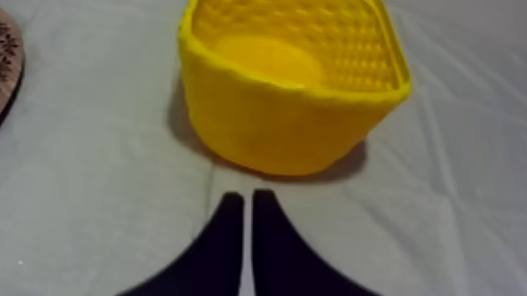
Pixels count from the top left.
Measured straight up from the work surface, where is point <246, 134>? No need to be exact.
Relative to the work surface, the height of point <246, 134> is 5 cm.

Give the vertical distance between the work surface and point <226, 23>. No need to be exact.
Measured up from the work surface, point <226, 23> is at 2 cm.

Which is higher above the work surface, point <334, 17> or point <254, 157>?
The one that's higher is point <334, 17>.

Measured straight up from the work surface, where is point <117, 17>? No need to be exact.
Measured up from the work surface, point <117, 17> is at 0 cm.

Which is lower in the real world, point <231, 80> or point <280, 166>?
The one that's lower is point <280, 166>.

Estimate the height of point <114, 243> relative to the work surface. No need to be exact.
Relative to the work surface, the height of point <114, 243> is 0 cm.

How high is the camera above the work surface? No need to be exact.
The lens's height over the work surface is 27 cm.

